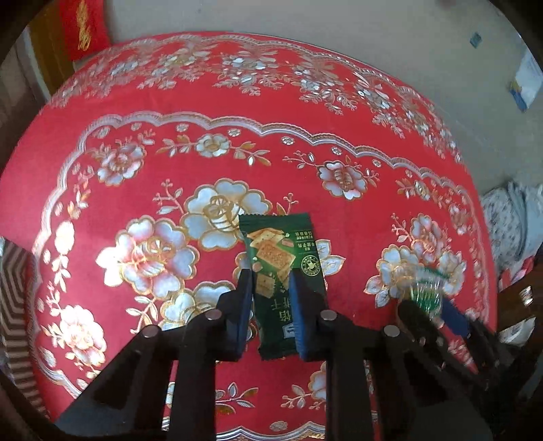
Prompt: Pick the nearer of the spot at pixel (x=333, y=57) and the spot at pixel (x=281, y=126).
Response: the spot at pixel (x=281, y=126)

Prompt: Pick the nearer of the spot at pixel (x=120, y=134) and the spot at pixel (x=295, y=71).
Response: the spot at pixel (x=120, y=134)

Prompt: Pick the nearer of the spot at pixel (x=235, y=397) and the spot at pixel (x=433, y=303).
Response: the spot at pixel (x=235, y=397)

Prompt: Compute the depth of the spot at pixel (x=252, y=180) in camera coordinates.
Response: 16.0 cm

